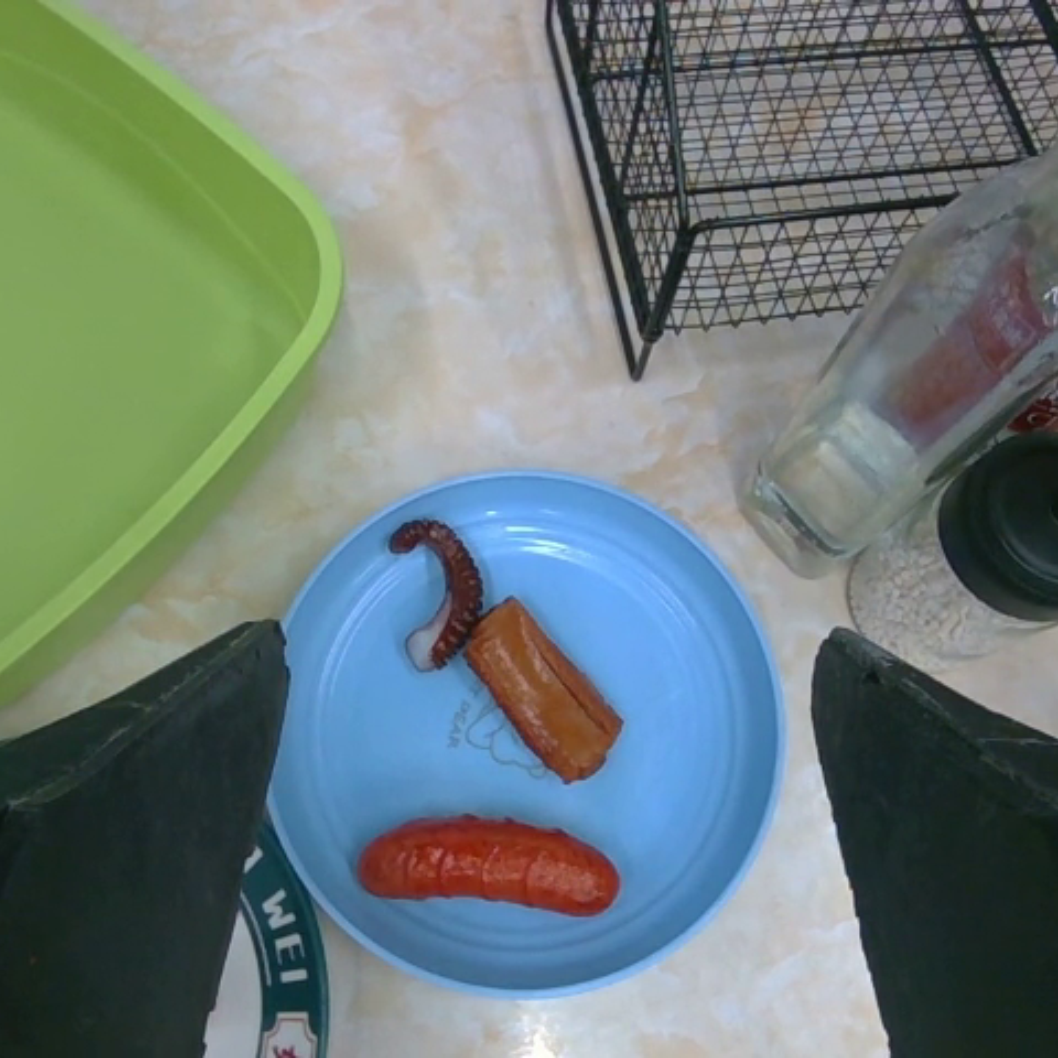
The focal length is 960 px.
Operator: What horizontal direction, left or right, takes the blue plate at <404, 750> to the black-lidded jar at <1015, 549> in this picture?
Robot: right
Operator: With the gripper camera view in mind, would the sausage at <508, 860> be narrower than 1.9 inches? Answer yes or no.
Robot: yes
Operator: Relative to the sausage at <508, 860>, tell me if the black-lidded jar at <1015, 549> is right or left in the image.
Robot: right
